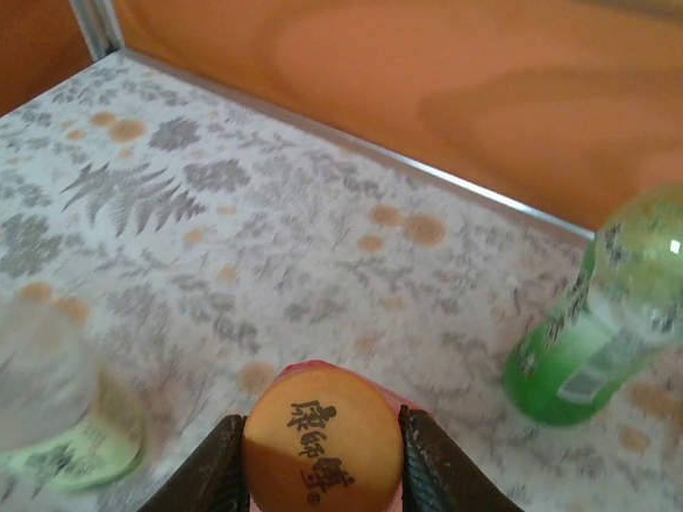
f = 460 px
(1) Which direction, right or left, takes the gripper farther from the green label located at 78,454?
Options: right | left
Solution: right
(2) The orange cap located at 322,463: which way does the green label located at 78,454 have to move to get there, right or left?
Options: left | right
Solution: right
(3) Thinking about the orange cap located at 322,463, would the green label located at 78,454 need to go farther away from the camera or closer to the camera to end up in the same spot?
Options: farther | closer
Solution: closer
